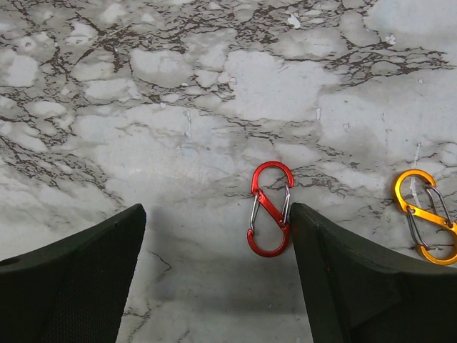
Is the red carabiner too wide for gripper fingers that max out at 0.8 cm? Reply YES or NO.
YES

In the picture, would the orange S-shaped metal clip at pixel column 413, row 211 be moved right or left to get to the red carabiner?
left

